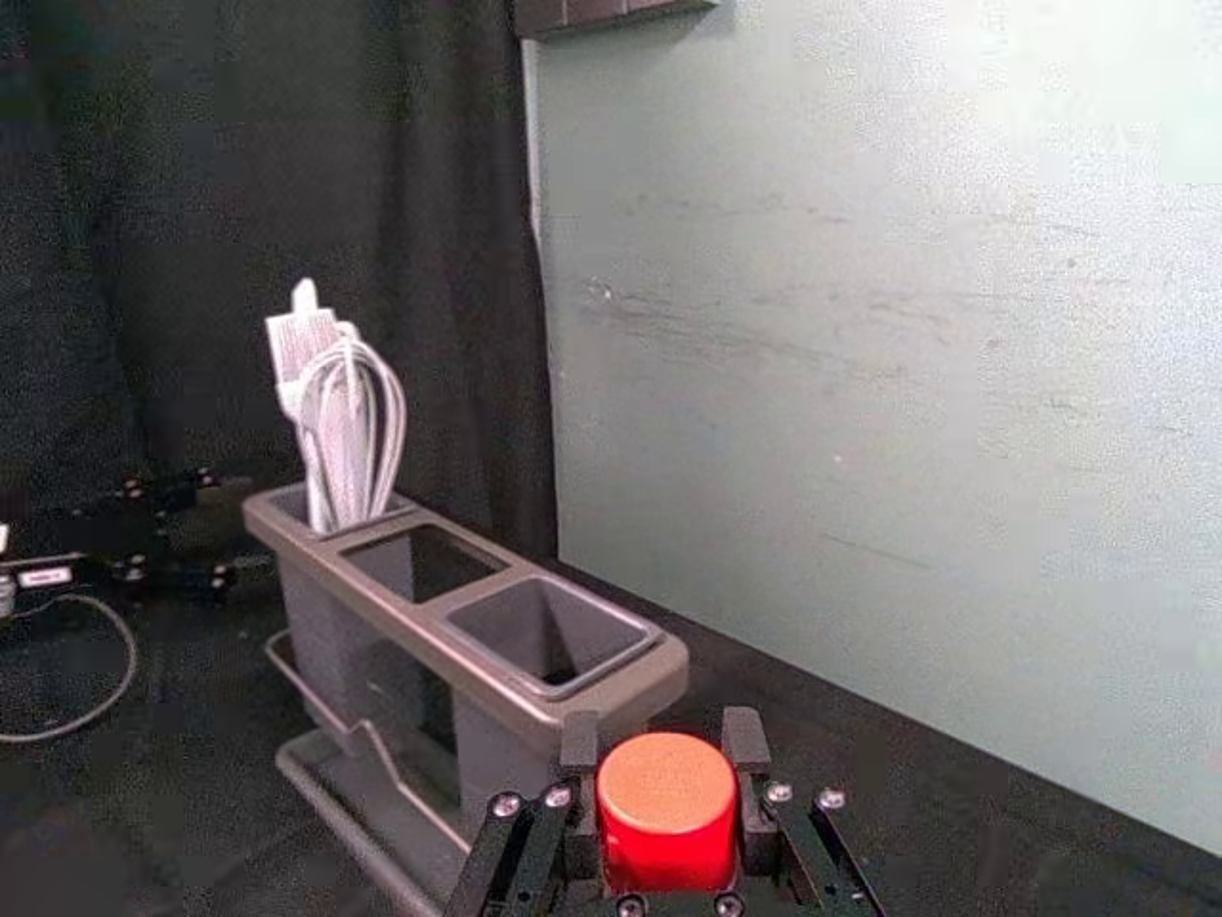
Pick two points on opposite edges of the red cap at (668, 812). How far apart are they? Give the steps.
Physical size ≈ 2.6 cm
Edge pixels: (596, 812), (739, 812)
Size in pixels = 739 − 596 = 143 px
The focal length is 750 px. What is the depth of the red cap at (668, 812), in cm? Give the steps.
Distance = focal length × physical size / size in pixels = 750 × 2.6 / 143 = 13.6 cm
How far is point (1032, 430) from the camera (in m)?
0.64
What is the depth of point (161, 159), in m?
0.76
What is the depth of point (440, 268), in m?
0.94
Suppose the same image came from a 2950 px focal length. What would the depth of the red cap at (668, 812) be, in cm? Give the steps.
Distance = focal length × physical size / size in pixels = 2950 × 2.6 / 143 = 53.6 cm
